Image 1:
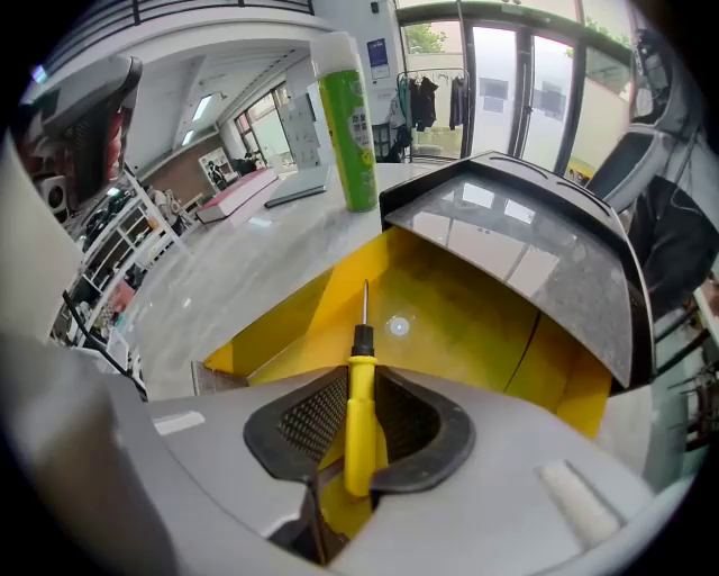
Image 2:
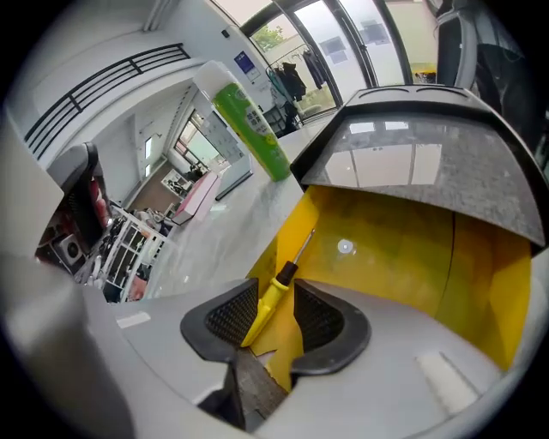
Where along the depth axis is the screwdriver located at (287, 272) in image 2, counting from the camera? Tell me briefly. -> 113 millimetres, roughly.
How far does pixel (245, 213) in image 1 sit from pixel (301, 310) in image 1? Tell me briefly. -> roughly 415 millimetres
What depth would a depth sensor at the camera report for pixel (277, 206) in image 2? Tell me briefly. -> 217 millimetres from the camera.
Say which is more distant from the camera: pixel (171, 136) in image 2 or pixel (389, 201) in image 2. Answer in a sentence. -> It's pixel (171, 136) in image 2.
